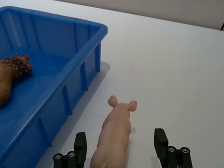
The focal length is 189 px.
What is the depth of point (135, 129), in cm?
23.3
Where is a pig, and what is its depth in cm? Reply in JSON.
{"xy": [111, 151], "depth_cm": 15.5}
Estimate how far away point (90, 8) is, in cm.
48.9
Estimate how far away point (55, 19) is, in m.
0.281
